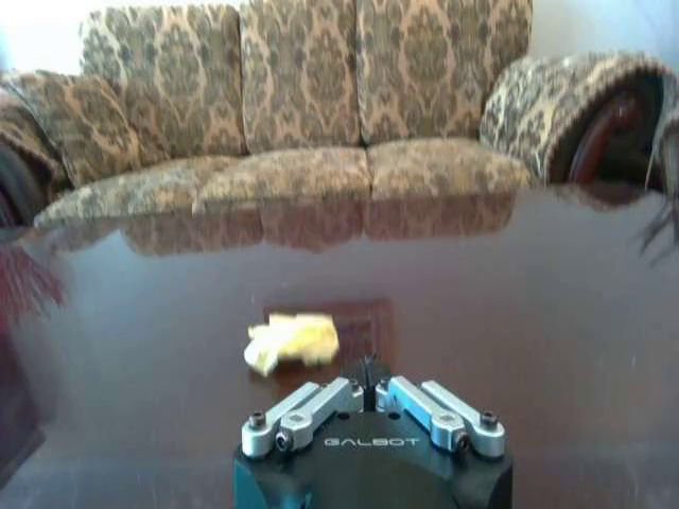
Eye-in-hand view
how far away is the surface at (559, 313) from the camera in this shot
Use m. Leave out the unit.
0.369
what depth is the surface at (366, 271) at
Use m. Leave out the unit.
0.478
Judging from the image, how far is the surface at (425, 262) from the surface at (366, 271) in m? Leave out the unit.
0.087
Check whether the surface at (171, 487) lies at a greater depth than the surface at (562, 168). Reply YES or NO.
NO.
